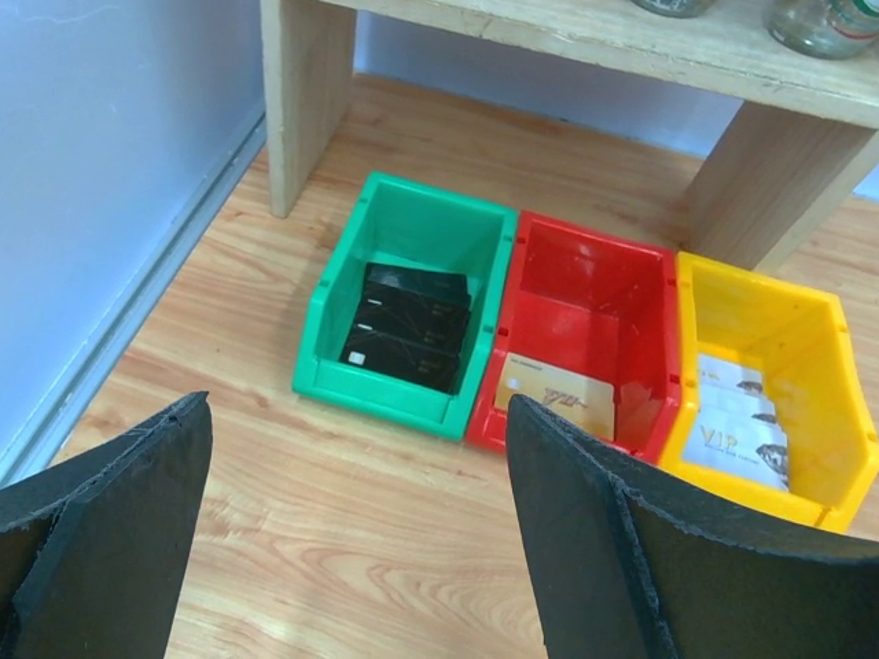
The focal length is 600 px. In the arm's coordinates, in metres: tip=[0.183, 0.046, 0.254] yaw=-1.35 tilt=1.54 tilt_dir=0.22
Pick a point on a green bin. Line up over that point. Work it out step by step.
Green bin: pixel (330, 288)
Where the gripper would land: (329, 622)
Gap right in the image ≈ -0.010 m
Gap up in the image ≈ 0.189 m
Image right, in the arm's axes = (cos(yaw), sin(yaw)) = (cos(-1.35), sin(-1.35)) = (0.219, -0.976)
Image up, in the arm's axes = (-sin(yaw), cos(yaw)) = (0.976, 0.219)
Move = gap right × image right + gap up × image up = -0.010 × (0.219, -0.976) + 0.189 × (0.976, 0.219) = (0.182, 0.051) m
Goal = tip + move = (0.183, 0.046) + (0.182, 0.051) = (0.365, 0.097) m
Length of the move = √(0.182² + 0.051²) = 0.189 m
Lined up before the move (within 0.02 m)? 0.189 ≥ 0.02, so no
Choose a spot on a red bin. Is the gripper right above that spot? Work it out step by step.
Red bin: pixel (650, 261)
Where the gripper would land: (329, 622)
Gap right in the image ≈ 0.230 m
Gap up in the image ≈ 0.241 m
Image right, in the arm's axes = (cos(yaw), sin(yaw)) = (cos(-1.35), sin(-1.35)) = (0.219, -0.976)
Image up, in the arm's axes = (-sin(yaw), cos(yaw)) = (0.976, 0.219)
Move = gap right × image right + gap up × image up = 0.230 × (0.219, -0.976) + 0.241 × (0.976, 0.219) = (0.286, -0.172) m
Goal = tip + move = (0.183, 0.046) + (0.286, -0.172) = (0.469, -0.126) m
Length of the move = √(0.286² + (-0.172)²) = 0.334 m
Lined up (within 0.02 m)? 0.334 ≥ 0.02, so no
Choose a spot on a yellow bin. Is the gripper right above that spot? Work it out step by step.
Yellow bin: pixel (835, 343)
Where the gripper would land: (329, 622)
Gap right in the image ≈ 0.342 m
Gap up in the image ≈ 0.168 m
Image right, in the arm's axes = (cos(yaw), sin(yaw)) = (cos(-1.35), sin(-1.35)) = (0.219, -0.976)
Image up, in the arm's axes = (-sin(yaw), cos(yaw)) = (0.976, 0.219)
Move = gap right × image right + gap up × image up = 0.342 × (0.219, -0.976) + 0.168 × (0.976, 0.219) = (0.239, -0.297) m
Goal = tip + move = (0.183, 0.046) + (0.239, -0.297) = (0.422, -0.251) m
Length of the move = √(0.239² + (-0.297)²) = 0.381 m
Lined up (within 0.02 m)? 0.381 ≥ 0.02, so no
